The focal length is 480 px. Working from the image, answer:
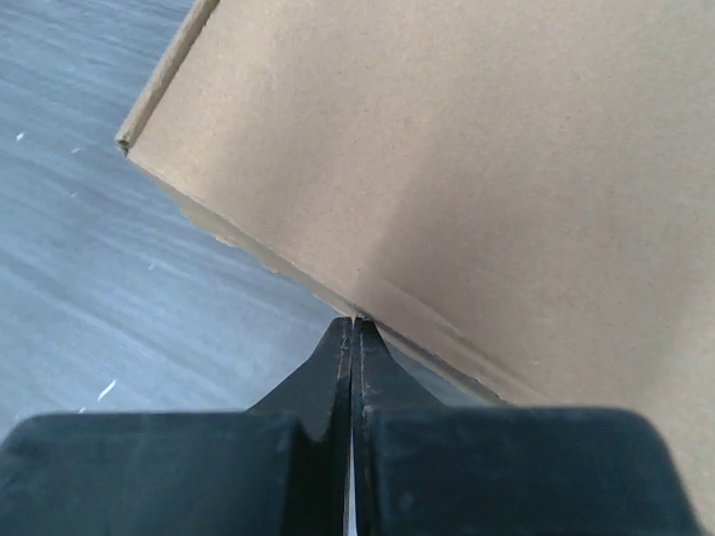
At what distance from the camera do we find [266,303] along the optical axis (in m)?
0.194

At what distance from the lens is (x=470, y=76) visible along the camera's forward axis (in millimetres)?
124

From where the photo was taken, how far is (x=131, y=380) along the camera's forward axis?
0.205m

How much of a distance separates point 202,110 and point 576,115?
10.2cm

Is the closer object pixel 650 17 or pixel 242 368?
pixel 650 17

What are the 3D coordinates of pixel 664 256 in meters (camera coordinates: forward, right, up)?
(0.110, 0.072, 0.003)

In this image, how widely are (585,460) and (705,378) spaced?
97mm

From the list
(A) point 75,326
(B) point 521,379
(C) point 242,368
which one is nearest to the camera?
(B) point 521,379

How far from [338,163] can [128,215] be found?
134 millimetres

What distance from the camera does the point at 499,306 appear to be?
11.5 cm

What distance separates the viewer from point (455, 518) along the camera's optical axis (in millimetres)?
30

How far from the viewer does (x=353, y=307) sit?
0.126m

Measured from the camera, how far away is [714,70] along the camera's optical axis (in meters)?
0.114

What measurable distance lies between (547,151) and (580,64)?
0.080ft

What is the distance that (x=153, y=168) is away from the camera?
13.7cm

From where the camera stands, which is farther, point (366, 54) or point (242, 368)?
point (242, 368)

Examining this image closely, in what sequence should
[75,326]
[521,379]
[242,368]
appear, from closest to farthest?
[521,379], [242,368], [75,326]

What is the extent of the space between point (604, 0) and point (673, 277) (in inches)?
2.88

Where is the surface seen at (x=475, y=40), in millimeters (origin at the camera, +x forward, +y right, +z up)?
(126, 31, 61)

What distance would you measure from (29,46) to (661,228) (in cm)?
29.6

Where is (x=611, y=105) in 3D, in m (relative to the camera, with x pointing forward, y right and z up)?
(0.117, 0.063, 0.040)

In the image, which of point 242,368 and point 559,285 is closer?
point 559,285

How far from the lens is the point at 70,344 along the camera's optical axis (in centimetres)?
21.5
